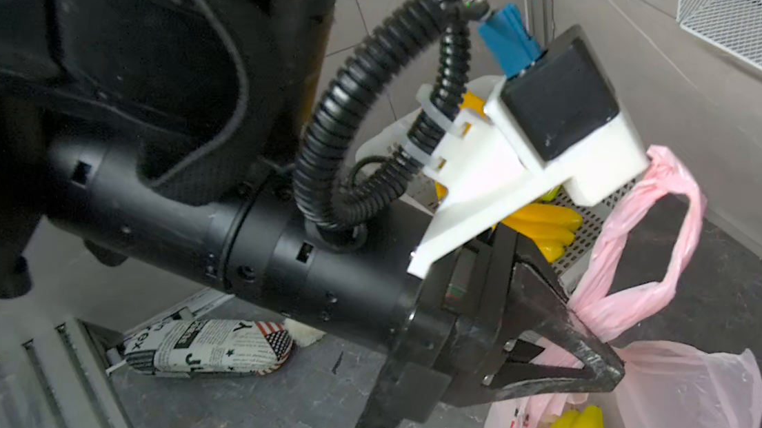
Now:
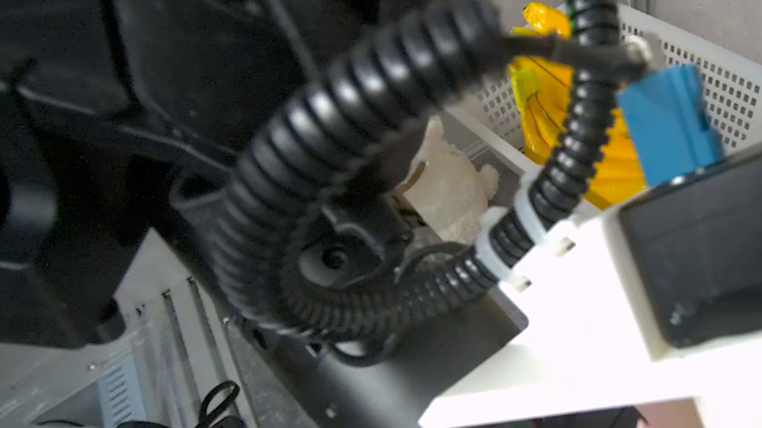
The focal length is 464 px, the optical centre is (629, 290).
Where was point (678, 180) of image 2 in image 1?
moved
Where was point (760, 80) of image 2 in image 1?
hidden
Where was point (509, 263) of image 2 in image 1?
moved
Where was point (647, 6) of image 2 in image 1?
hidden
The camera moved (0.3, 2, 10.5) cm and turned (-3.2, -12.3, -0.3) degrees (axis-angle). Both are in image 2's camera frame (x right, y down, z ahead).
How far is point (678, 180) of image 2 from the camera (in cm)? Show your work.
Same point in image 1: it moved, so can't triangulate
Depth by eye ~ 6.8 cm
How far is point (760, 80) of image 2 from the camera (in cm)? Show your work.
Same point in image 1: hidden, so can't triangulate
Depth by eye ~ 51.0 cm
